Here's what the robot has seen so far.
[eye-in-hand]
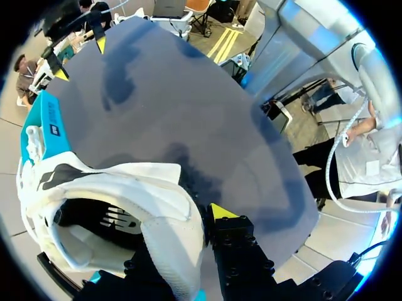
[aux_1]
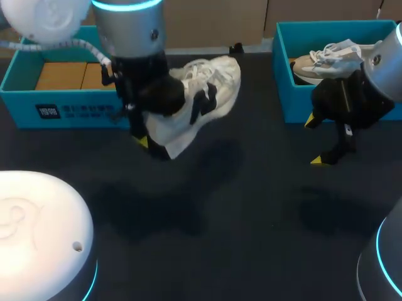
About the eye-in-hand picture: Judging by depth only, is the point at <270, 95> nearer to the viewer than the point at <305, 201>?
Nope
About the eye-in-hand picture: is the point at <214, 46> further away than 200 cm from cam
Nope
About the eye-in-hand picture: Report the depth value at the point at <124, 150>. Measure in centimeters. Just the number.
36
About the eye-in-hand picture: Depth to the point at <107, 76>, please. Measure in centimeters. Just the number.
37
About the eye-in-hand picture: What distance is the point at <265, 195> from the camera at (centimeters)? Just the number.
40
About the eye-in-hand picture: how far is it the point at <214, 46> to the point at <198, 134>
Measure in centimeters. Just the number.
171
